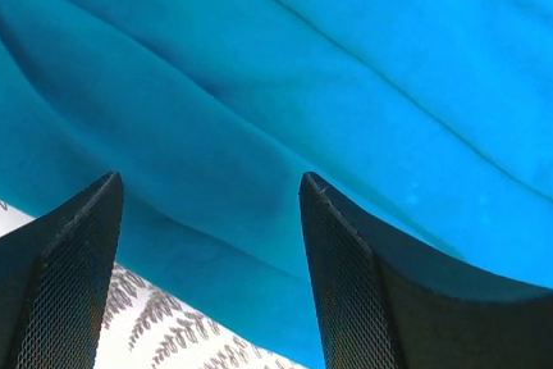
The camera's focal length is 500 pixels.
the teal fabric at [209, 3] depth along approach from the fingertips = 0.05 m
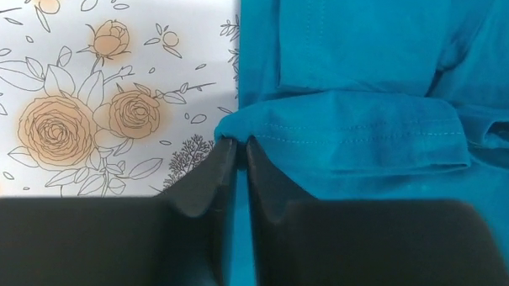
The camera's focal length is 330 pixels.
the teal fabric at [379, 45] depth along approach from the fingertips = 0.05 m
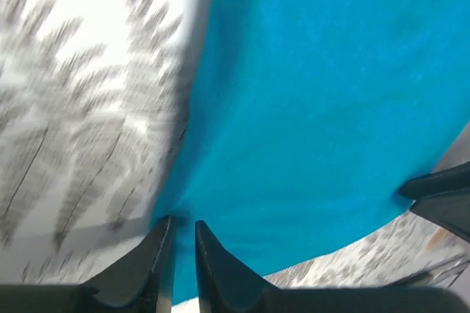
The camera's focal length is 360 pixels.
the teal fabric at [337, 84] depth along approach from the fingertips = 0.05 m
